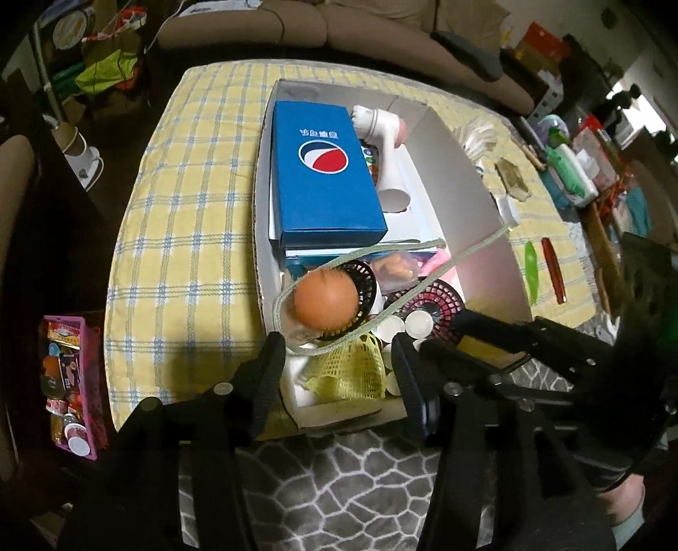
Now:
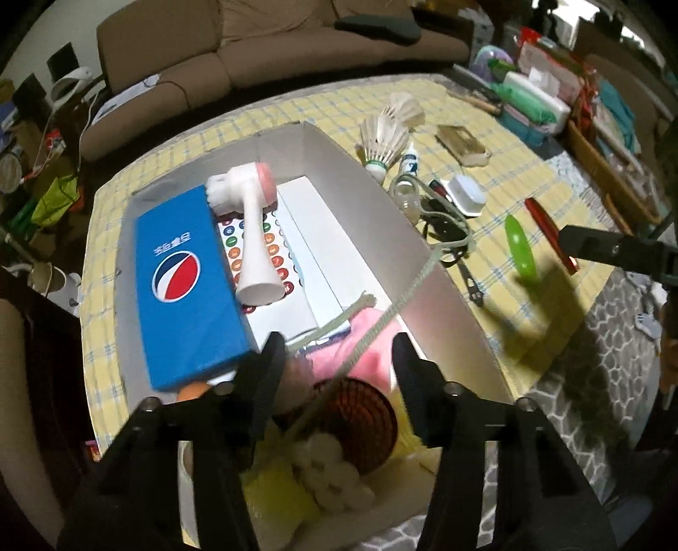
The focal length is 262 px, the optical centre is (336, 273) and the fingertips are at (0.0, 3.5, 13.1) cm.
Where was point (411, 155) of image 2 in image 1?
[480, 168]
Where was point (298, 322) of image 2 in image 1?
[404, 233]
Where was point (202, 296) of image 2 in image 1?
[350, 180]
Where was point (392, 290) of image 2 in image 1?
[453, 246]
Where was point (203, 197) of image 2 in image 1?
[348, 116]
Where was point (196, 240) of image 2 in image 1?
[342, 141]
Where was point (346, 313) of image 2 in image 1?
[434, 242]
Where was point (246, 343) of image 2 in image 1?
[384, 225]
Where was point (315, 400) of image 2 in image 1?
[417, 287]
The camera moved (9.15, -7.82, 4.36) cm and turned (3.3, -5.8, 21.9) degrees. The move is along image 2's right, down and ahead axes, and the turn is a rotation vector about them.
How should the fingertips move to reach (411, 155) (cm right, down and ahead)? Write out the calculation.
Match in image 1: (480, 168)
Lens distortion: too large to triangulate
Estimated depth ≈ 28.1 cm
Right of the camera ≈ 8.9 cm
Down from the camera ≈ -14.0 cm
From the fingertips = (right, down, depth) - fingertips = (8.9, -14.0, 28.1) - (0.0, 3.5, 13.1) = (8.9, -17.5, 15.0) cm
Between the fingers? no
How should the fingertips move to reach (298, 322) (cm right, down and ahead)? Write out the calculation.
Match in image 1: (404, 233)
Lens distortion: small
With the camera's turn undone = (404, 233) rotated by (-3.3, 5.8, -21.9) degrees = (414, 219)
Disparity in x = 414 - 298 = 116 px
Pixels from centre = 414 - 336 = 78 px
Depth = (focal length · move right - pixels from centre · move ahead) / disparity = (262 · 9.15 - 78 · 4.36) / 116 = (2397.3 - 340.08) / 116 = 2057.22 / 116 = 17.7 cm
Right of the camera = (x - centre x) · depth / focal length = (298 - 336) · 17.7 / 262 = -2.6 cm
Down from the camera = (y - centre y) · depth / focal length = (322 - 273) · 17.7 / 262 = 3.3 cm
From the fingertips = (right, down, depth) - fingertips = (-2.6, 3.3, 17.7) - (0.0, 3.5, 13.1) = (-2.6, -0.2, 4.6) cm
Between the fingers? no
